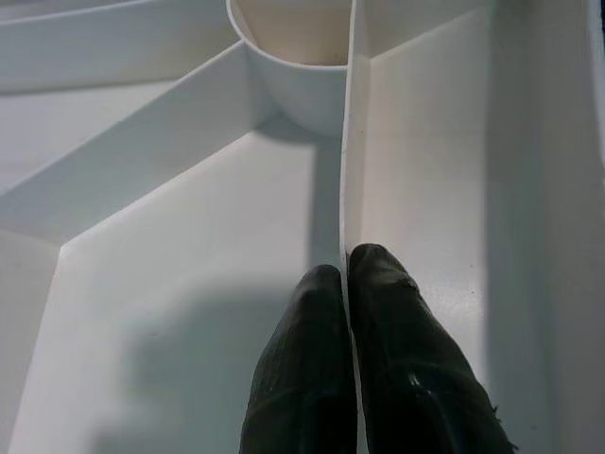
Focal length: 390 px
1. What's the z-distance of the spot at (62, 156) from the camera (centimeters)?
~16.1 cm
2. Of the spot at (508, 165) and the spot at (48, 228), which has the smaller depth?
the spot at (508, 165)
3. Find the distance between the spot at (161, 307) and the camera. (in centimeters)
~16.2 cm
